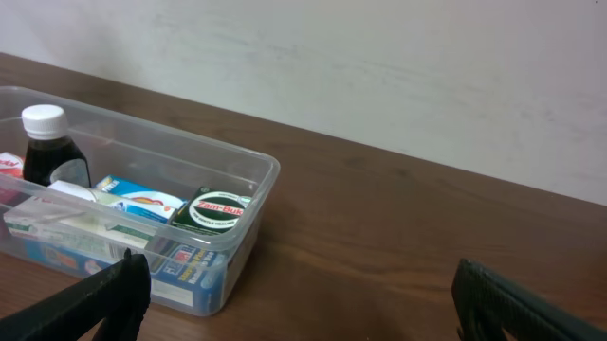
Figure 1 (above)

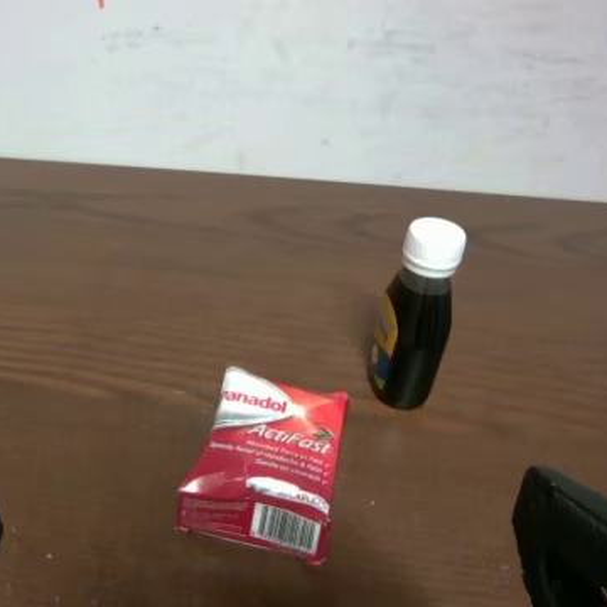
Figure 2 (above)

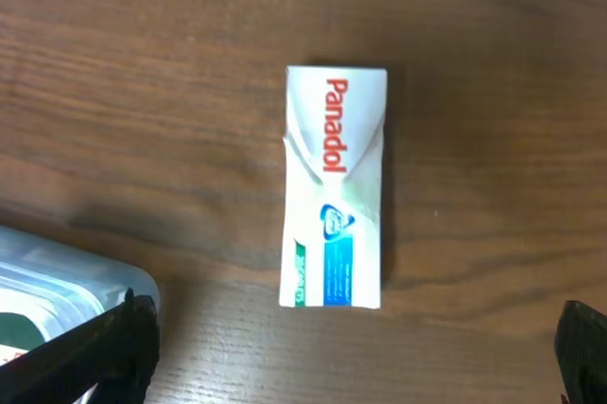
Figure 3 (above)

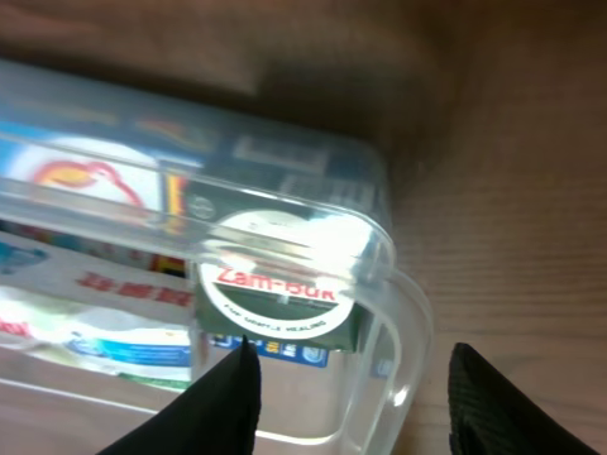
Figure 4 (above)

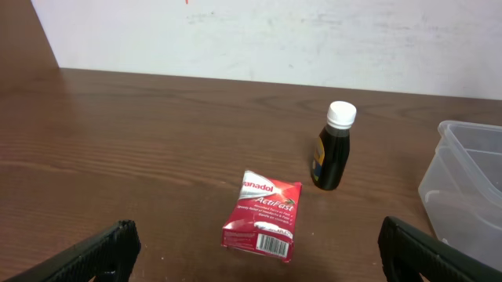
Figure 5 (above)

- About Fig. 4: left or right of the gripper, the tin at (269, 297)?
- left
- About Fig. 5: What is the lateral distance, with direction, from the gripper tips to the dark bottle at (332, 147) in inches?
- 3.6 in to the right
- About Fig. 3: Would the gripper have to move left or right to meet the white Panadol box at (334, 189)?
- left
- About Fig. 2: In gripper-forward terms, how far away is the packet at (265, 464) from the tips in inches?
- 4.8 in
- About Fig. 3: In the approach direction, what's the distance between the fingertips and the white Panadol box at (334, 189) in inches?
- 4.3 in
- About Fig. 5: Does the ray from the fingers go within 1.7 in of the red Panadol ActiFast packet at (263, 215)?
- no
